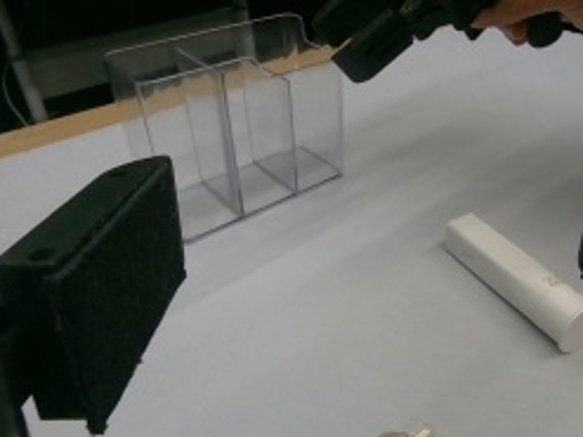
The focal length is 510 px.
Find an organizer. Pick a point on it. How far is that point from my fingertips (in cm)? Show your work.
Where the fingertips would meet: pixel (369, 186), depth ≈ 10.8 cm
Organizer: pixel (227, 90), depth ≈ 28.0 cm
Forward = object depth - fingertip depth = 28.0 - 10.8 = 17.2 cm
Right of the fingertips ≈ -7.0 cm
Down from the fingertips ≈ -6.0 cm
Distance = √(forward² + right² + down²) = √(17.2² + (-7.0)² + (-6.0)²) = 19.5 cm
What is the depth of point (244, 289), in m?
0.28
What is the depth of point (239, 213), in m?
0.33
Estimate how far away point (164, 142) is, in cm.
27.3
